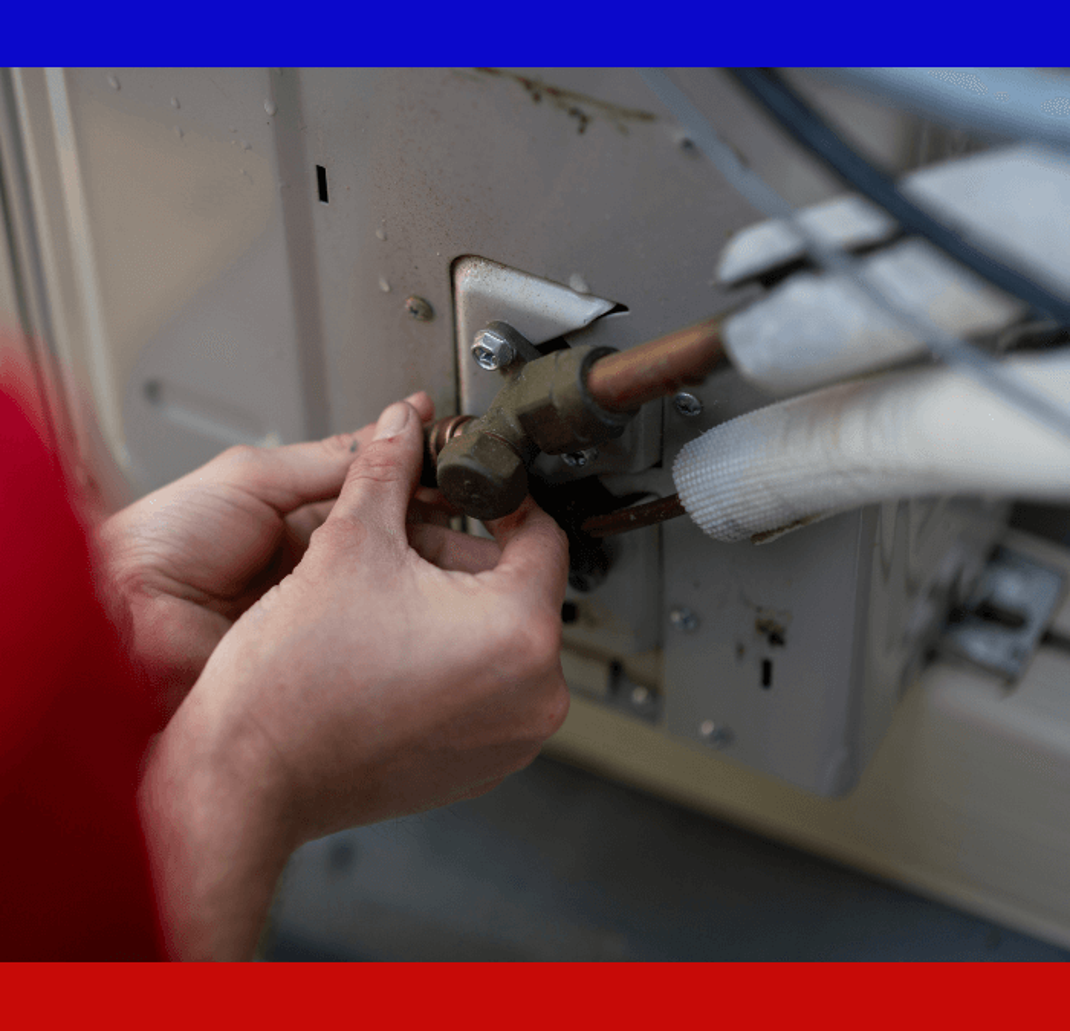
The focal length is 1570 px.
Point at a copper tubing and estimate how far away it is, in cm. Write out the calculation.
Pixel: (656, 367)
Opposite edges: (590, 394), (720, 339)
Apparent span = √((720 − 590)² + (394 − 339)²) = 141 px
Real span ≈ 4.0 cm
Depth = focal length × real span / apparent span = 1570 × 4.0 / 141 = 44.5 cm
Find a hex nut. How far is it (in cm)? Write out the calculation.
Pixel: (482, 475)
Opposite edges: (445, 446), (520, 504)
Apparent span = √((520 − 445)² + (504 − 446)²) = 95 px
Real span ≈ 2.9 cm
Depth = focal length × real span / apparent span = 1570 × 2.9 / 95 = 47.9 cm
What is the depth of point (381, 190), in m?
0.509
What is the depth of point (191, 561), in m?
0.563
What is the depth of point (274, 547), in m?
0.587
